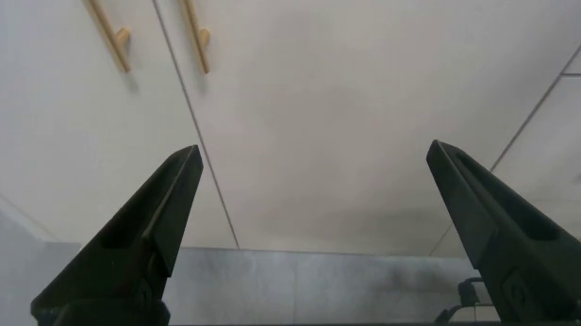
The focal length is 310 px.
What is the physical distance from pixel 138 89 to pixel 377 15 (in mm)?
279

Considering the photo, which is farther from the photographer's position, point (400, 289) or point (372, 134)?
point (400, 289)

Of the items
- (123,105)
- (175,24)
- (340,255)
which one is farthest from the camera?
(340,255)

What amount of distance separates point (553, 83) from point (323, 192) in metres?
0.327

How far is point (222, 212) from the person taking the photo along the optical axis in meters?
0.582

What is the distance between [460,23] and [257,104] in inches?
8.88

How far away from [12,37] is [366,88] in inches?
14.87

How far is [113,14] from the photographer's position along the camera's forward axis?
0.974 feet

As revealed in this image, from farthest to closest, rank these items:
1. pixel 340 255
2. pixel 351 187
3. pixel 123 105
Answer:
pixel 340 255, pixel 351 187, pixel 123 105

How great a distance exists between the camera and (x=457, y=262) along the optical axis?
31.24 inches

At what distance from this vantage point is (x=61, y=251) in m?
0.786

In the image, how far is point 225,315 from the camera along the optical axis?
2.426ft

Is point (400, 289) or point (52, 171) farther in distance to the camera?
point (400, 289)

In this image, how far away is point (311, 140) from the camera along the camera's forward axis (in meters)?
0.419

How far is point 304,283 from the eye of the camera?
2.557ft

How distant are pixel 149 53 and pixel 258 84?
0.392 ft

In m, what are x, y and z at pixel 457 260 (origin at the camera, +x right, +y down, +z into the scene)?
(0.441, 0.257, 0.796)

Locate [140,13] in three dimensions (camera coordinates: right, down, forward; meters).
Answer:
(-0.144, -0.143, 0.295)

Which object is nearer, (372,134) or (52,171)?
(372,134)

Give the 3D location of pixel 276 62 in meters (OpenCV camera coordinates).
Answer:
(-0.014, -0.107, 0.329)

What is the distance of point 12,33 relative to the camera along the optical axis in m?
0.319

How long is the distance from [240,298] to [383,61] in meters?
0.665

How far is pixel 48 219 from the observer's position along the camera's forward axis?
0.646 metres
